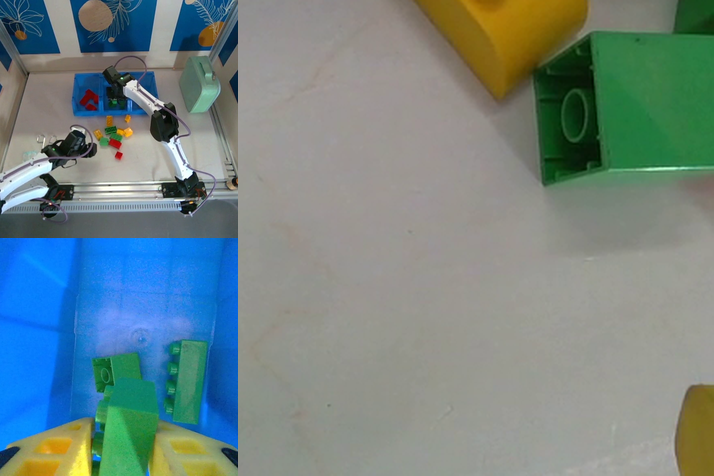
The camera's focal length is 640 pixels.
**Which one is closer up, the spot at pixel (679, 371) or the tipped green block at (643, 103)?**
tipped green block at (643, 103)

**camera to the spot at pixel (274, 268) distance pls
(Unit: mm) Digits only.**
146

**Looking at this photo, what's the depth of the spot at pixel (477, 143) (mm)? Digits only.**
164

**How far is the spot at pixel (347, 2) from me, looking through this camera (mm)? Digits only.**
154

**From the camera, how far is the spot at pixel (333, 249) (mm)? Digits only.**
151

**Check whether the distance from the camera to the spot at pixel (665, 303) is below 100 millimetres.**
no

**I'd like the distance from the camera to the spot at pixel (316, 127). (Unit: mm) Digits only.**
151

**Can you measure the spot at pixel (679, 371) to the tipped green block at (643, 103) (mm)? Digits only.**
77

